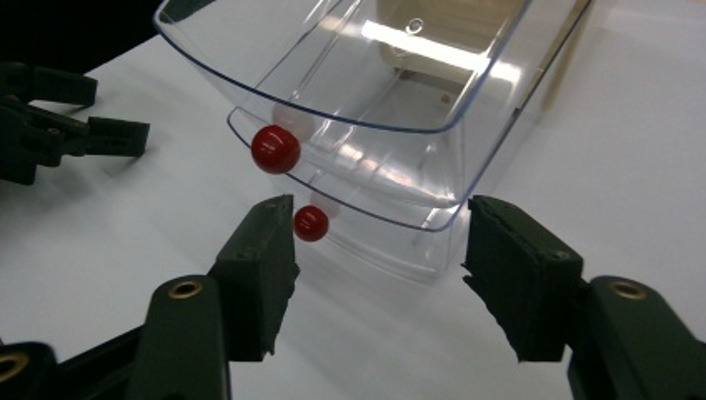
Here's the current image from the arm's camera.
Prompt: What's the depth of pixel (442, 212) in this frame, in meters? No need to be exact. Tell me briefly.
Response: Pixel (442, 212) sits 0.20 meters from the camera.

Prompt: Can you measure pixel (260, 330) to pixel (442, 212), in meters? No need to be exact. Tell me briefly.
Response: A string stretched from pixel (260, 330) to pixel (442, 212) would measure 0.15 meters.

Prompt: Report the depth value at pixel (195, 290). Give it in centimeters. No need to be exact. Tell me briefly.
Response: Pixel (195, 290) appears at a camera distance of 7 centimeters.

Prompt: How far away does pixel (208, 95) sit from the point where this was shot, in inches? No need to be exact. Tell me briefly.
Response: Along the camera's viewing axis, pixel (208, 95) is 12 inches out.

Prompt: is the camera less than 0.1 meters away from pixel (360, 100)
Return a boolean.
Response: false

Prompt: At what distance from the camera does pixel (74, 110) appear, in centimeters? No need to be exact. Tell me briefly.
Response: Relative to the camera, pixel (74, 110) sits at a depth of 29 centimeters.

